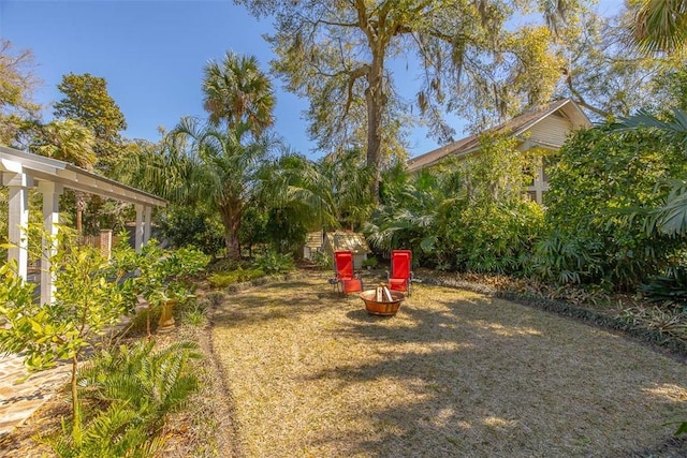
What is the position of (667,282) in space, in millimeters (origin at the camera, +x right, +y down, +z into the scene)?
(5573, 924, 5348)

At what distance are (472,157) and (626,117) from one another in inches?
148

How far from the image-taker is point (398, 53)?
13.2m

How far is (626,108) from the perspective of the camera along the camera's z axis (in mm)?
16500

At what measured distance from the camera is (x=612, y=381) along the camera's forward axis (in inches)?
132

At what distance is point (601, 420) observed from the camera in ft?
8.87

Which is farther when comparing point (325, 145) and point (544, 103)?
point (325, 145)

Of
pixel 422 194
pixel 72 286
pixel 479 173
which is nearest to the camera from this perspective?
pixel 72 286

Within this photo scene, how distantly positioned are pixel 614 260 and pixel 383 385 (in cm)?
555

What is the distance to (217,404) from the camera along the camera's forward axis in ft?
9.65

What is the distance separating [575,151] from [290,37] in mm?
10431

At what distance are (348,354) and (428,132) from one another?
437 inches

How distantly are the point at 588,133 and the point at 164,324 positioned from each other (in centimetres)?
859

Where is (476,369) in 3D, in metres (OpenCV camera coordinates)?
(1.55, 1.65, 3.64)

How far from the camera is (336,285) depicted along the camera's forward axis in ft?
25.6

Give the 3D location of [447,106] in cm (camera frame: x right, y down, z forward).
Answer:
(410, -484, 1229)

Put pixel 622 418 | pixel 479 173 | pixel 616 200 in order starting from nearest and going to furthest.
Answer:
pixel 622 418 → pixel 616 200 → pixel 479 173

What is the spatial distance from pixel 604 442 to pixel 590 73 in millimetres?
21723

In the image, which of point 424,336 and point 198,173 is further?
point 198,173

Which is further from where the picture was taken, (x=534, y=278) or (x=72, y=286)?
(x=534, y=278)

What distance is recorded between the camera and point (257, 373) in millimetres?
3607

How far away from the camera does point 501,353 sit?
13.4 feet

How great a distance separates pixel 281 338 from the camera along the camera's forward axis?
468 centimetres
